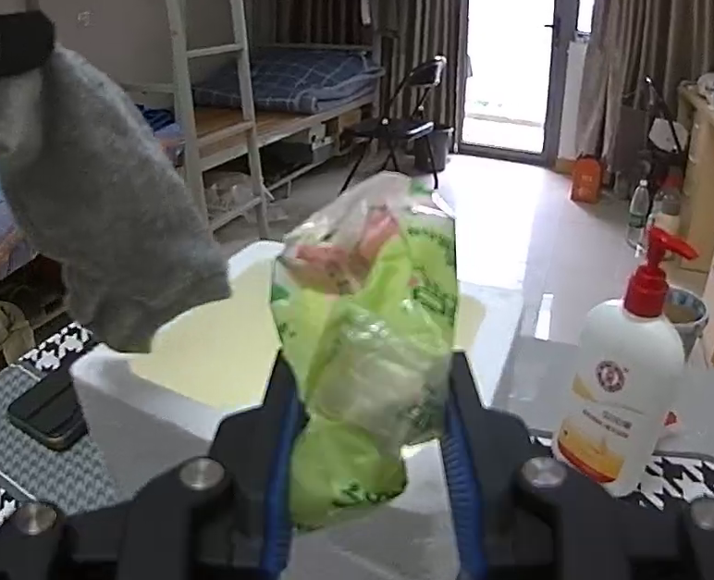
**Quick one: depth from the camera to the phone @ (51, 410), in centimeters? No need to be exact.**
41 cm

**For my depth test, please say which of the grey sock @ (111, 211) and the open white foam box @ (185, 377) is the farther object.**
The open white foam box

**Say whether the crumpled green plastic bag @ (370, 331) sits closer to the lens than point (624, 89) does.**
Yep

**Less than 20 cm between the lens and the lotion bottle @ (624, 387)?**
Nope

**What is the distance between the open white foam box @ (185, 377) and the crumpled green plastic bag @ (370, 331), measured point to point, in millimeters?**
214 mm

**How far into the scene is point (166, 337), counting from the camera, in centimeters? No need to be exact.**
27 cm

